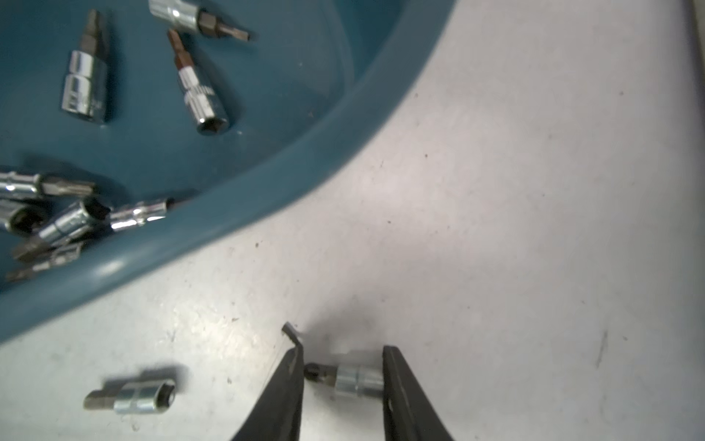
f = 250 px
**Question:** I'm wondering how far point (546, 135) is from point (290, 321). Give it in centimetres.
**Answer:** about 12.3 centimetres

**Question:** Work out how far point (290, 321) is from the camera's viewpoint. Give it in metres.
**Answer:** about 0.099 metres

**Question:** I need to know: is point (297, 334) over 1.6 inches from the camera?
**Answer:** yes

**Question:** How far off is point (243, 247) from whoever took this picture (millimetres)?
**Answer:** about 98 millimetres

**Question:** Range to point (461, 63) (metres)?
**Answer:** about 0.098 metres

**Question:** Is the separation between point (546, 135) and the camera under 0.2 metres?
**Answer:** yes

